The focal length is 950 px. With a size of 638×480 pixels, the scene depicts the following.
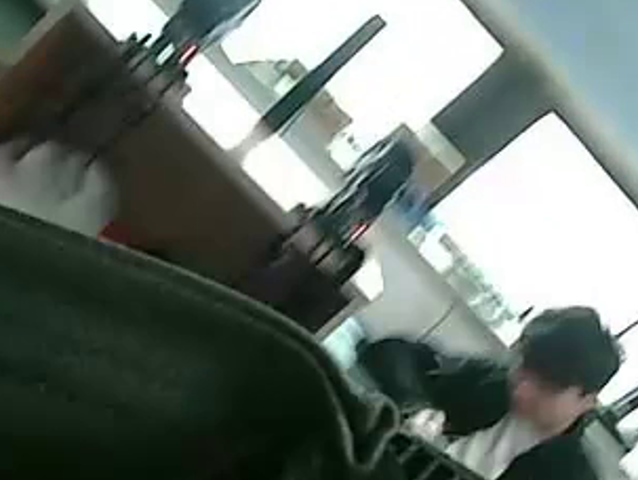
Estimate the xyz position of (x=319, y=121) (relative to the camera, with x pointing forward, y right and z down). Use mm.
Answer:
(2783, 2, -343)

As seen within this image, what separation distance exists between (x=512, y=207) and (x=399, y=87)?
1.637 ft

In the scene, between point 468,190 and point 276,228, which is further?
point 468,190

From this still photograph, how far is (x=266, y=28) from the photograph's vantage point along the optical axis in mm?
2760

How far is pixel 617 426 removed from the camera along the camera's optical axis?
2796mm

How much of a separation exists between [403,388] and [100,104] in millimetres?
825

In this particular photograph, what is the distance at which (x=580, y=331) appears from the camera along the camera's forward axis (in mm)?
2032

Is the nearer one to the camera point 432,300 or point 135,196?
point 135,196

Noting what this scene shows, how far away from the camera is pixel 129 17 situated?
172.4cm

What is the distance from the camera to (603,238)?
9.199ft

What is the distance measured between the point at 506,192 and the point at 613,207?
32.3 cm

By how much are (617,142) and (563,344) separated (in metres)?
0.747

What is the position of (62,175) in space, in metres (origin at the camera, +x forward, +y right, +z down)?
(1.625, -0.421, -0.104)

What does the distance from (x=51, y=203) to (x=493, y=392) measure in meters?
1.044

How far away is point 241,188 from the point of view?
1618 millimetres

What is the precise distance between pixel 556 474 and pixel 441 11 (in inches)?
52.69

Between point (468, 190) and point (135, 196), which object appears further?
point (468, 190)

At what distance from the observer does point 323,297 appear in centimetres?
157.3

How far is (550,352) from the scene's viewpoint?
203.1 cm

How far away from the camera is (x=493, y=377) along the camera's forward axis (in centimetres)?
211.8

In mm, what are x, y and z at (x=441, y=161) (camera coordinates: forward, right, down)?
(2793, 360, -233)
